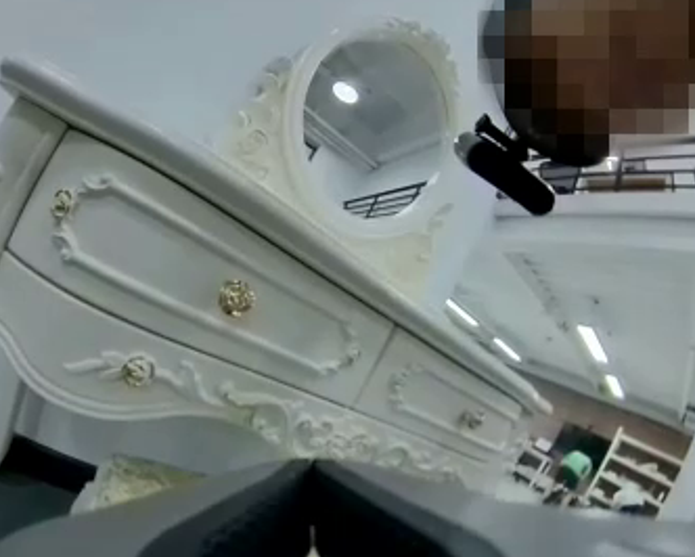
The distance between the lens and the counter @ (191, 281) is 240 mm.
The camera sees point (379, 440) at a depth of 386 mm.
Relative to the camera, point (82, 55) sits at a depth of 437 mm.
From the viewpoint of this photo, point (57, 235) is 182 mm away.
